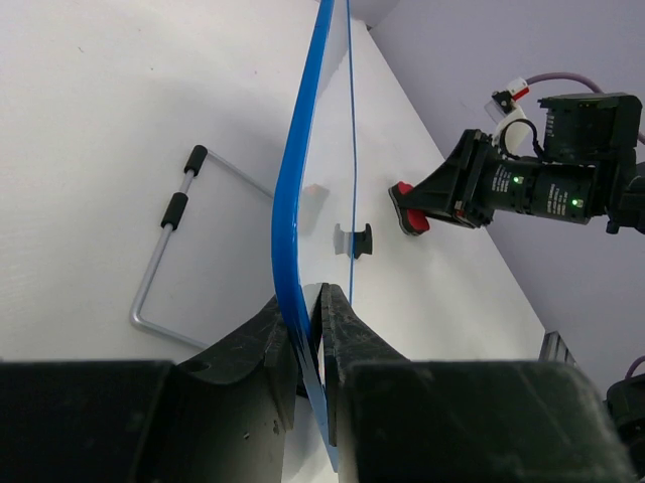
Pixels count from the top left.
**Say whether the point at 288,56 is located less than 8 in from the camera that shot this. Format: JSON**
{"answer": false}

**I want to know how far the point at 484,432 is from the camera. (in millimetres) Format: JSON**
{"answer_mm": 30}

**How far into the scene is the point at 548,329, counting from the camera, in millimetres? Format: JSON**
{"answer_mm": 778}

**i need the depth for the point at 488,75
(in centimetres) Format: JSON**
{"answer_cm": 75.0}

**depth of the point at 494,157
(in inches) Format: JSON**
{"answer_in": 16.4}

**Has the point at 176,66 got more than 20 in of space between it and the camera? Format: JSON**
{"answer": false}

